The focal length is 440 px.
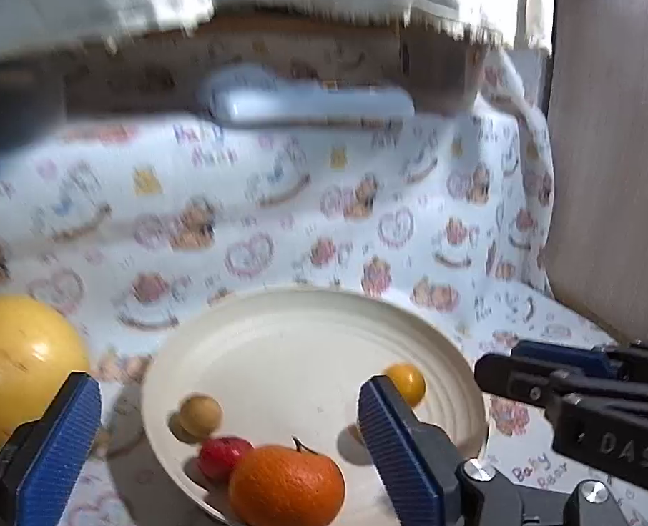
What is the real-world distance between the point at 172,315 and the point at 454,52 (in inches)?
12.49

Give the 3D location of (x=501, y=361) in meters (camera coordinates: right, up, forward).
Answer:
(0.080, -0.042, 0.180)

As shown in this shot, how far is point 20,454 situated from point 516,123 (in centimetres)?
46.8

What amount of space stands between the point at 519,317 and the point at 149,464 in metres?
0.364

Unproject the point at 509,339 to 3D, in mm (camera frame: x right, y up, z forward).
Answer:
(176, -69, 382)

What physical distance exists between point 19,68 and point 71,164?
6.4 centimetres

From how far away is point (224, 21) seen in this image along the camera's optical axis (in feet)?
1.152

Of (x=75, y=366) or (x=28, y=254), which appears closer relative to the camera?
(x=75, y=366)

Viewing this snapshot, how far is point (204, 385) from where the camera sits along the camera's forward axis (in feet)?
0.817

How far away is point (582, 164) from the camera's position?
1.266ft

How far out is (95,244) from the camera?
0.764 feet

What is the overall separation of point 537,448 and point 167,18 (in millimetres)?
310

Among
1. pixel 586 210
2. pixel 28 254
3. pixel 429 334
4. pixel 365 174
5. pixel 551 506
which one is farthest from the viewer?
pixel 586 210

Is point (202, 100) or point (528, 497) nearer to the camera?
point (528, 497)

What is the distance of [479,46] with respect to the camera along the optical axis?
33.3cm

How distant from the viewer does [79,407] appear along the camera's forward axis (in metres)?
0.090

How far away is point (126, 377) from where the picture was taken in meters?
0.253

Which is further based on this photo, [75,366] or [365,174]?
[365,174]

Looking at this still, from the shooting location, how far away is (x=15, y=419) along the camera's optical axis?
0.152 m

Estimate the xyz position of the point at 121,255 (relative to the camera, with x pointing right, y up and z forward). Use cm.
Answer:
(-12.3, 0.5, 24.7)

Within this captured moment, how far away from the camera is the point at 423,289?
38.7 centimetres

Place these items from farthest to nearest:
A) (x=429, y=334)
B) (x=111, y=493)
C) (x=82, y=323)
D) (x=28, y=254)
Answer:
(x=429, y=334)
(x=82, y=323)
(x=28, y=254)
(x=111, y=493)

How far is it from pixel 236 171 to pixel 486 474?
8.92 inches
